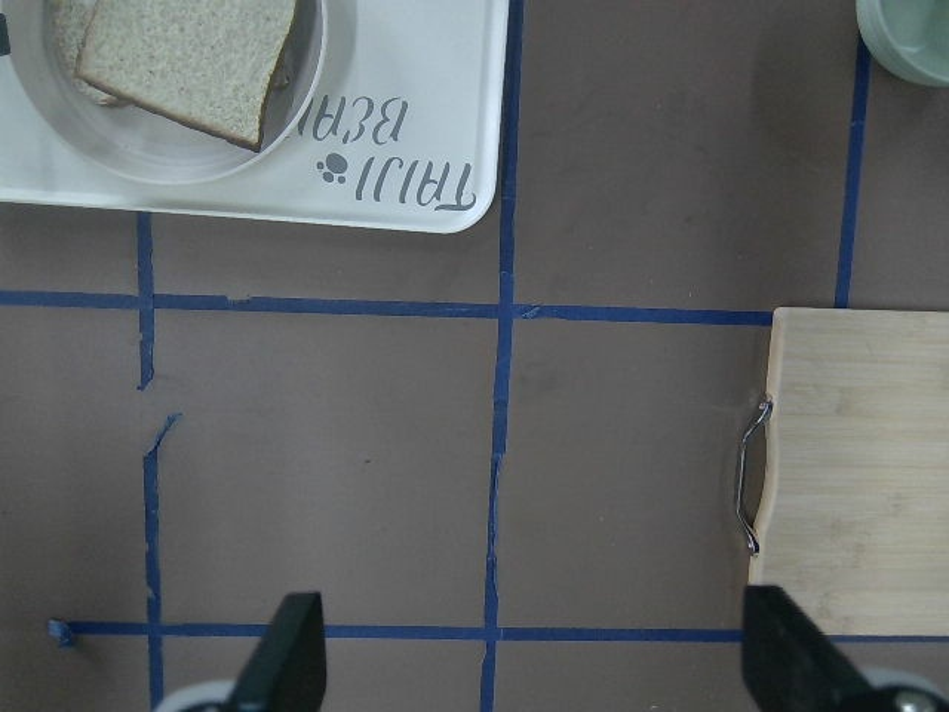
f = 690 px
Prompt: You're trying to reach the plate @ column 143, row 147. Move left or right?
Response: left

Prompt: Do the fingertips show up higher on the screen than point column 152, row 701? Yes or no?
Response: yes

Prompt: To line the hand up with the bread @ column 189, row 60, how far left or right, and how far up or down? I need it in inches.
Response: left: 7.2 inches, then up: 8.0 inches

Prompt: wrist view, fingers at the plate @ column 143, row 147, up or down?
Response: up

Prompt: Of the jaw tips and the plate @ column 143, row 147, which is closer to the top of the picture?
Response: the plate @ column 143, row 147

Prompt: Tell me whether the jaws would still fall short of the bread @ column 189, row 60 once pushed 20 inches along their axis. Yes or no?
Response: no

